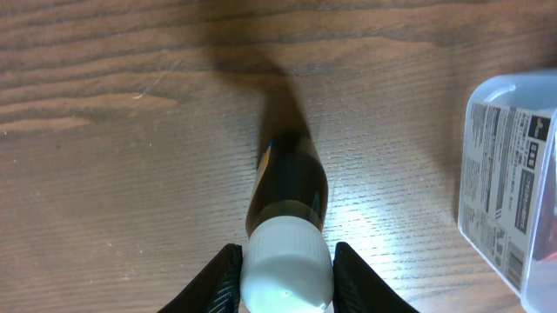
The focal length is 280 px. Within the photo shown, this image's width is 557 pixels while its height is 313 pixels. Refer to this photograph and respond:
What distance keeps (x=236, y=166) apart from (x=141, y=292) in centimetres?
13.8

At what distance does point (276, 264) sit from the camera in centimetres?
7.8

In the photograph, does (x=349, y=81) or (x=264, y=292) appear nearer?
(x=264, y=292)

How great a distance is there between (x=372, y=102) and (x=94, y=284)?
0.841ft

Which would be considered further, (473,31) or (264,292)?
(473,31)

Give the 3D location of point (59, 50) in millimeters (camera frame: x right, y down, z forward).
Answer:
(-137, -66, 173)

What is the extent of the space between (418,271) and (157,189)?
20.4 cm

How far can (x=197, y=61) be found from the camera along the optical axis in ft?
0.57

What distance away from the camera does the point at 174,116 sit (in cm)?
18.4

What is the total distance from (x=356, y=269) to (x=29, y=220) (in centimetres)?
25.2

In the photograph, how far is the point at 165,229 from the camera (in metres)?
0.21

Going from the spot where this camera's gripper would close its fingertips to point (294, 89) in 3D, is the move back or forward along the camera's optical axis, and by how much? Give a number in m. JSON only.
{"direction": "forward", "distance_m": 0.081}

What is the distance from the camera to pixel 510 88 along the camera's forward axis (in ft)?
0.50

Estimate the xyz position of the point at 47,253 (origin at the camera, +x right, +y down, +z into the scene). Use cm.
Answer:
(-18.4, 7.6, 22.0)

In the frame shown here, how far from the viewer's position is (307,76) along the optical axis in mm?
174

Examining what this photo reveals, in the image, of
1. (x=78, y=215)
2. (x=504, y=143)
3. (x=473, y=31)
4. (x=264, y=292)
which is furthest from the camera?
(x=78, y=215)

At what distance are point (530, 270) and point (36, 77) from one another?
298 millimetres

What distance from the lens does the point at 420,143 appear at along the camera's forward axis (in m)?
0.18

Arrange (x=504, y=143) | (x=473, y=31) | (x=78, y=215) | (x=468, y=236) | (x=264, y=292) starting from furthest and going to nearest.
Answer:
(x=78, y=215) → (x=468, y=236) → (x=473, y=31) → (x=504, y=143) → (x=264, y=292)

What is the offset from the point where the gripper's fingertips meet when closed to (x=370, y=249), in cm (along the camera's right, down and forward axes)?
(6.8, 3.5, 11.5)

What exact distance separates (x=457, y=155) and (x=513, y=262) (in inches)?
2.77

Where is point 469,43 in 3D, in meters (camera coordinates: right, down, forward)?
(0.111, -0.067, 0.165)

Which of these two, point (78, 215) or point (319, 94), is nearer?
point (319, 94)

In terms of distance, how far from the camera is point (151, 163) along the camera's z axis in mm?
194

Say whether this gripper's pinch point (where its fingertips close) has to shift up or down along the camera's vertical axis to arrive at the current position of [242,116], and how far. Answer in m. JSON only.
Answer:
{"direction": "up", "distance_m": 0.060}

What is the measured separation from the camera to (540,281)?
13.6cm

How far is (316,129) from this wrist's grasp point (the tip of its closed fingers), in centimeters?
10.5
